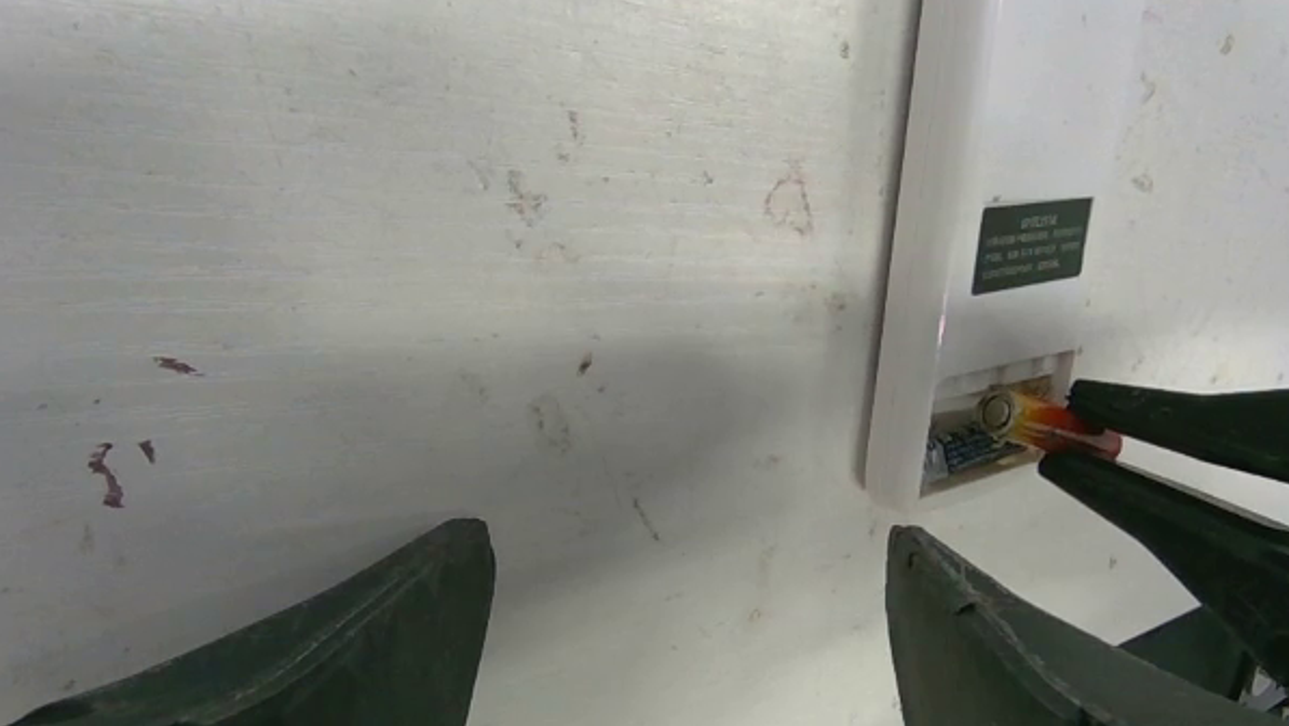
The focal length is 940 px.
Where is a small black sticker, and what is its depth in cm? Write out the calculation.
Location: (1035, 234)
Edge pixels: (1028, 203), (1035, 280)
Size in the image = √((1035 − 1028)² + (280 − 203)²) = 77 px
Actual size ≈ 1.6 cm
Distance = focal length × actual size ÷ size in the image = 940 × 1.6 ÷ 77 = 19.5 cm
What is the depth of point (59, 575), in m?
0.117
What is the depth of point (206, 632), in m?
0.131
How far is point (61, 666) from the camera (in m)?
0.120
